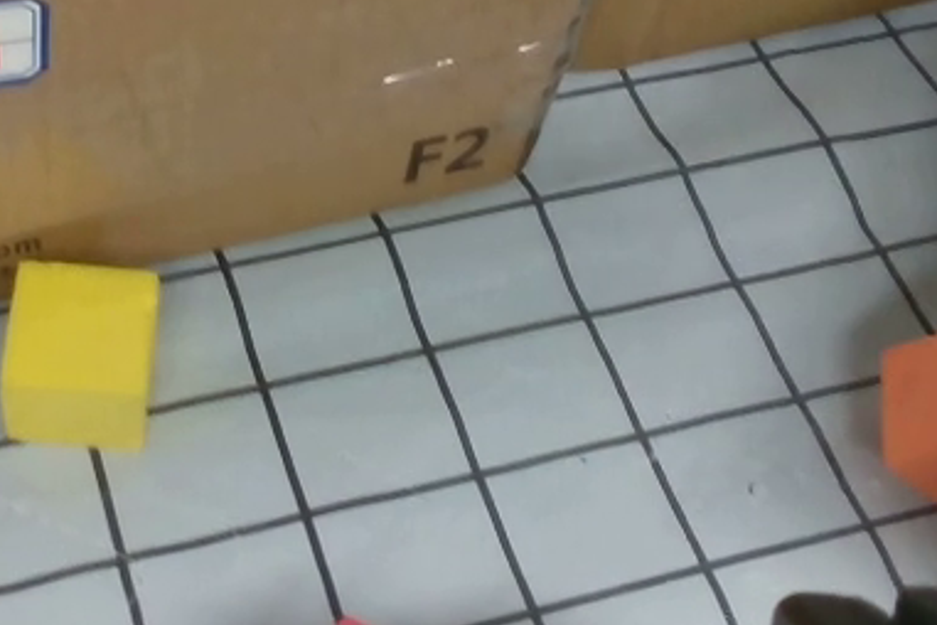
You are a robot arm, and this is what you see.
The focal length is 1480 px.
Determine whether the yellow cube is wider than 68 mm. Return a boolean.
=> False
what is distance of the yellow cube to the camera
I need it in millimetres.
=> 366 mm.
